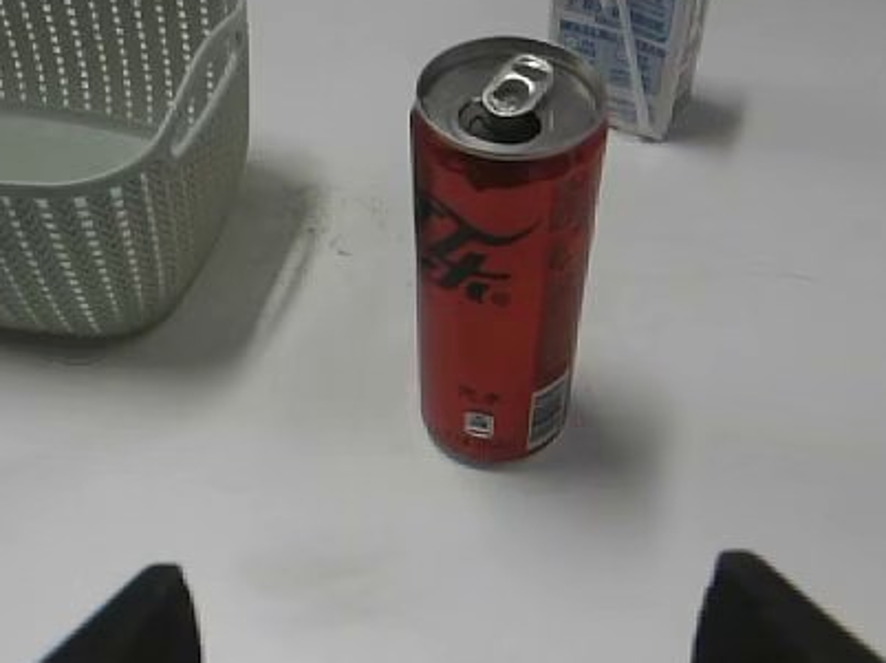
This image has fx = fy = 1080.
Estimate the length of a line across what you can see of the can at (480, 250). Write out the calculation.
True size ≈ 5.1 cm
Endpoints: (417, 250), (589, 250)
Size in the image = 589 − 417 = 172 px
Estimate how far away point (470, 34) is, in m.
0.56
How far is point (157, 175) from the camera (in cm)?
36.5
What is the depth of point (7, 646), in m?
0.35
